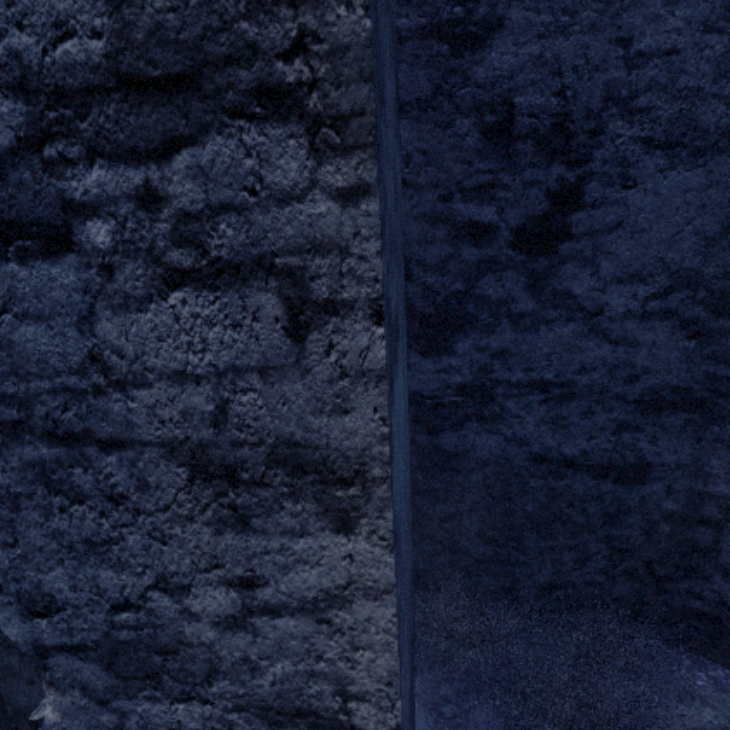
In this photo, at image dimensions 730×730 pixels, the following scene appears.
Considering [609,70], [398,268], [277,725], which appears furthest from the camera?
[609,70]

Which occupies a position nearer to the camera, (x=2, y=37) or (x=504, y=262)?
(x=2, y=37)

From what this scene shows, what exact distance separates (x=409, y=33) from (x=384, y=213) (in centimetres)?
246

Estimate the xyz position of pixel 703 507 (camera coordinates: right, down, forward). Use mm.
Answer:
(2201, 967, 3775)

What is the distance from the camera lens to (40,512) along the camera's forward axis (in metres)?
1.49

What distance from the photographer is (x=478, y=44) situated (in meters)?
3.44

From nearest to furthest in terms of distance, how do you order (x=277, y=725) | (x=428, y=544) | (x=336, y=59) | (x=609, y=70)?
1. (x=336, y=59)
2. (x=277, y=725)
3. (x=609, y=70)
4. (x=428, y=544)

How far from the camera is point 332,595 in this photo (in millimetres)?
1454

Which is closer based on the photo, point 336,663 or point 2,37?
point 2,37

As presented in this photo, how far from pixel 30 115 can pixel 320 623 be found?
1.46 m

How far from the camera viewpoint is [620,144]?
11.4 ft

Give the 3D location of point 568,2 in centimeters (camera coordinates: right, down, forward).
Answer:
(105, -189, 337)

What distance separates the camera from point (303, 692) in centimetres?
152

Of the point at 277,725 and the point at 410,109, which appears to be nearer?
the point at 277,725

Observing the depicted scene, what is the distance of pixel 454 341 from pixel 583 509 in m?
1.48

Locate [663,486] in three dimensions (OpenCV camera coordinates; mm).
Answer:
(1950, 834, 3788)

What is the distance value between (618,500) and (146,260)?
3.56 meters

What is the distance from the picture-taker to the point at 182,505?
144 cm

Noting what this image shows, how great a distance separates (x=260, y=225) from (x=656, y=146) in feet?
9.73

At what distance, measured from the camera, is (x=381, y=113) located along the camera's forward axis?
1484mm

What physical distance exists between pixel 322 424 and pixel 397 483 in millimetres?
449

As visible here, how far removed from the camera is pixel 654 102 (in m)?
3.41

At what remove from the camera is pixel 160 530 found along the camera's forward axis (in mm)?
1462
